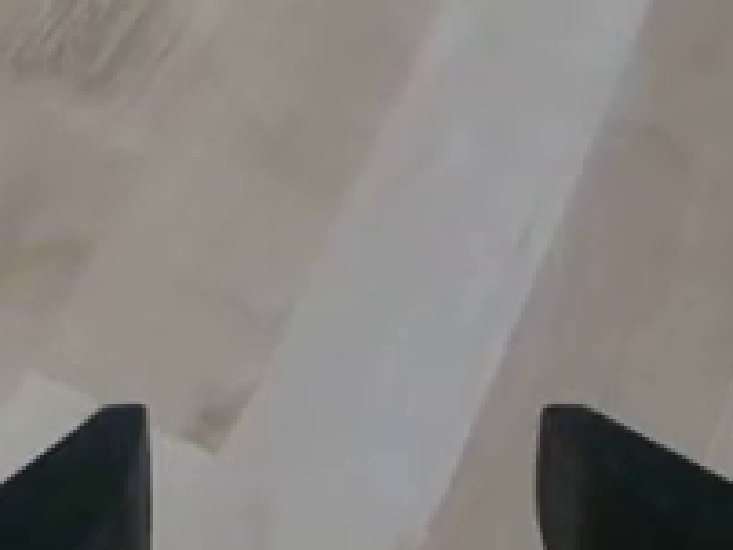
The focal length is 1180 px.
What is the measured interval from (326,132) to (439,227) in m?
0.04

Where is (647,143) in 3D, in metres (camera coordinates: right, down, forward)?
(0.065, -0.031, 0.288)

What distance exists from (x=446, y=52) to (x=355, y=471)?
10.6 centimetres

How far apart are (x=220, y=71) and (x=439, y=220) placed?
65 millimetres

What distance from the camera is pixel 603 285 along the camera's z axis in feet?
0.90

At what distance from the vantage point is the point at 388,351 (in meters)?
0.26

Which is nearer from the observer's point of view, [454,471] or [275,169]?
[454,471]

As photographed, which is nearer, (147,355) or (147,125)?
(147,355)

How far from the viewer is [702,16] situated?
0.30m

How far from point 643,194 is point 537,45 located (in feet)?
0.15

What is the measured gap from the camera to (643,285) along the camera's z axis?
274 mm

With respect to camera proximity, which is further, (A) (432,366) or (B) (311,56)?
(B) (311,56)

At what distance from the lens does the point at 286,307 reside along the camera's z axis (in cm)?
26.6

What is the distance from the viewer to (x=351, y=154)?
0.922 feet

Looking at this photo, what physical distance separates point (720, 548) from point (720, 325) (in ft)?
0.66

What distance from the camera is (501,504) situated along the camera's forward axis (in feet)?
0.83

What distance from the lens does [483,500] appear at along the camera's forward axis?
25.4 centimetres

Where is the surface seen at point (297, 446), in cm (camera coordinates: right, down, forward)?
(-1.6, 3.7, 25.5)

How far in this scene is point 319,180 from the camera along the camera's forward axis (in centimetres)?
27.8

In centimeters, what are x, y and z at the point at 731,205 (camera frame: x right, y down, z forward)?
(8.3, -1.6, 28.3)

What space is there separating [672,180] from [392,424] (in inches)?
3.52
